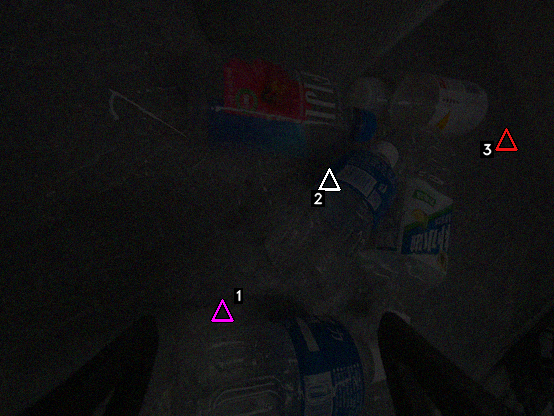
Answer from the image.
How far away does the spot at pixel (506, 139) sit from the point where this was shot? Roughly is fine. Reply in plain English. I'd estimate 45 centimetres.
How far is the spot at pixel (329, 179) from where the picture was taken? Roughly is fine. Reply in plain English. Approximately 20 centimetres.
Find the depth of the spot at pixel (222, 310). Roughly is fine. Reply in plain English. 19 centimetres or so.
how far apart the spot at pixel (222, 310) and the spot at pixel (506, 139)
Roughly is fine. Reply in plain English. Estimated: 58 centimetres.
